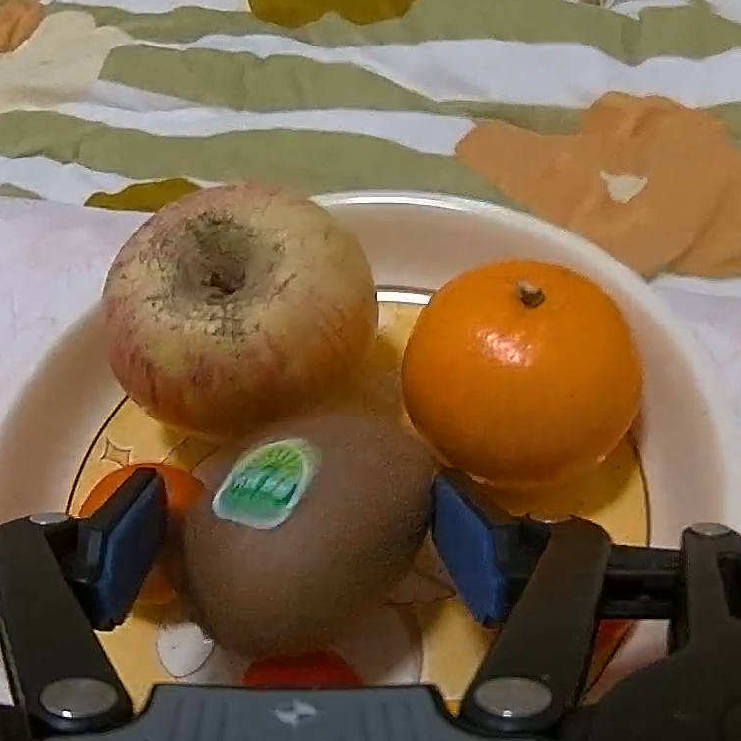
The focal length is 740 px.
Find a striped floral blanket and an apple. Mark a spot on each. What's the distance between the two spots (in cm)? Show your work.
Striped floral blanket: pixel (713, 90), depth: about 56.8 cm
Apple: pixel (240, 301), depth: about 17.5 cm
Offset across the image: about 44.1 cm
Depth offset = 56.8 - 17.5 = 39.3 cm
Distance = sqrt(offset across the image^2 + depth offset^2) = sqrt(44.1^2 + 39.3^2) = 59.1 cm
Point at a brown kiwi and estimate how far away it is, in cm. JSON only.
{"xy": [284, 587], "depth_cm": 11.9}
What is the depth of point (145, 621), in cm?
18.0
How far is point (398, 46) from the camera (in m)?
0.711
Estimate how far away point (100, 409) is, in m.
0.226
